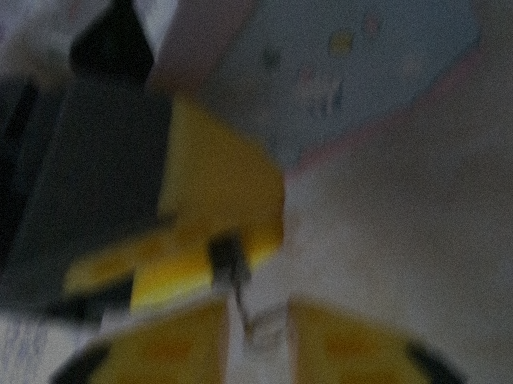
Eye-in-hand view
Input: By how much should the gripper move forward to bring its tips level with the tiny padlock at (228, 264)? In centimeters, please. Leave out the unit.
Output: 0.6
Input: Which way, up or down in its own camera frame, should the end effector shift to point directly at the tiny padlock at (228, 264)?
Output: up
